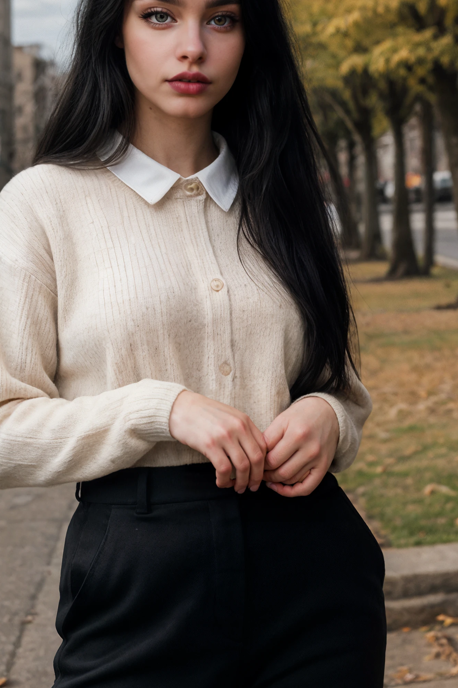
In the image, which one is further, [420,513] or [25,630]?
[420,513]

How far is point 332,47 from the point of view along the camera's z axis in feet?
51.6

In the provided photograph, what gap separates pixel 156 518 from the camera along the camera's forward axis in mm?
1678

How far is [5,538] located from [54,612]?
1126mm

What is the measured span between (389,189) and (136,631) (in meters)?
72.5

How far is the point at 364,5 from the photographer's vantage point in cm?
1199

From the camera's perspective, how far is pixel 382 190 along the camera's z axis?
65.7m

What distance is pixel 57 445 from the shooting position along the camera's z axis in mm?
1674

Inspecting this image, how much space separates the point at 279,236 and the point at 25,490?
4.85 m

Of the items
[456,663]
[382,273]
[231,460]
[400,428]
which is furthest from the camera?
[382,273]

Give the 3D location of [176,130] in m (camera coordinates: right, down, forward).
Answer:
(-0.09, -0.35, 1.91)

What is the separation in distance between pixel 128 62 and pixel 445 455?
16.6 ft

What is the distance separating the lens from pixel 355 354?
84.5 inches

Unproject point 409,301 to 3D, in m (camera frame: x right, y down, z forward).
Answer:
(2.53, -0.59, 16.31)

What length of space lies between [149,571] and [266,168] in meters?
0.71

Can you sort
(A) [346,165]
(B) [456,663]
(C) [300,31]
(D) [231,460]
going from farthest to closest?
(A) [346,165], (C) [300,31], (B) [456,663], (D) [231,460]

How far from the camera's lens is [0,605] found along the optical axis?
460cm

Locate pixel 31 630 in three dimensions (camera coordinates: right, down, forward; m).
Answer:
(-0.75, 1.08, 4.35)

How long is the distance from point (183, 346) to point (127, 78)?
19.1 inches

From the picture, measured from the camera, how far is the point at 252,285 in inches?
72.4

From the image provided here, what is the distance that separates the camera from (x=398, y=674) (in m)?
3.88

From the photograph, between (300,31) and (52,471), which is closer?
(52,471)

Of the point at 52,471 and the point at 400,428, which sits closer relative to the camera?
the point at 52,471
